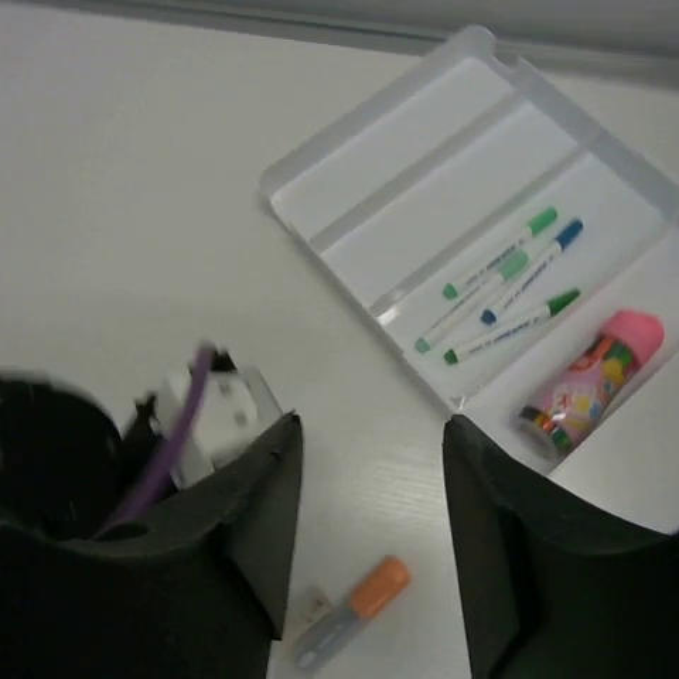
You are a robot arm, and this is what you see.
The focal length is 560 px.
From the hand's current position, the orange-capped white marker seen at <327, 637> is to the left.
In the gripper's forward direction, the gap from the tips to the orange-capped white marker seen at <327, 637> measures 2 cm.
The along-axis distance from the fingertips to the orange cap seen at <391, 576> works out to 5 cm.
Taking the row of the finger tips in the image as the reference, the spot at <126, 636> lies below it.
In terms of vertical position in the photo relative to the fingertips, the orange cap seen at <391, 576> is further down.
